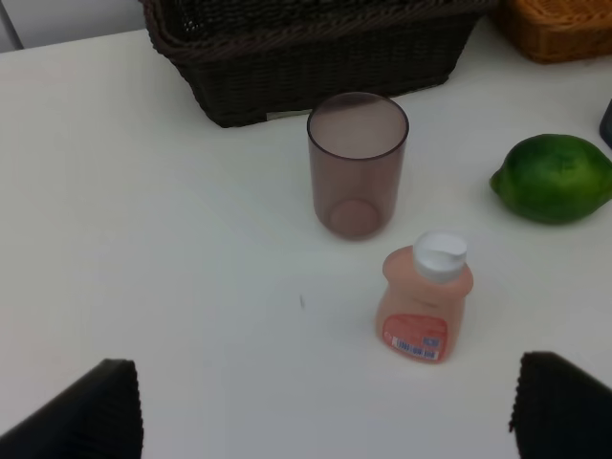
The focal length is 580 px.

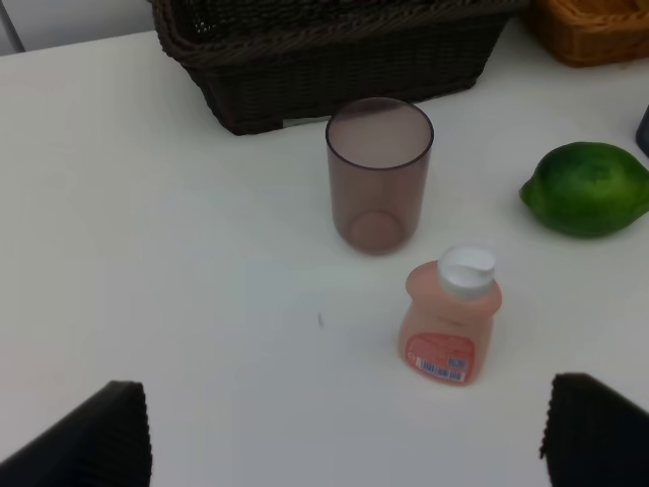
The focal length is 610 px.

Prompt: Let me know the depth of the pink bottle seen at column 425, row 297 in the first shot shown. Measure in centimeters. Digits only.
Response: 32.8

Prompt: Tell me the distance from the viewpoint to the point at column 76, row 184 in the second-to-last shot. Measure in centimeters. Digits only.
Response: 50.9

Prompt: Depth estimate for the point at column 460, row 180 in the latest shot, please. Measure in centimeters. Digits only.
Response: 50.7

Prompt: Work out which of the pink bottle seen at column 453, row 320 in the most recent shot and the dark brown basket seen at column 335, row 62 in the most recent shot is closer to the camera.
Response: pink bottle

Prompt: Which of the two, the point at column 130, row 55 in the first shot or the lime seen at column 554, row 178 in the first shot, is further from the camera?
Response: point at column 130, row 55 in the first shot

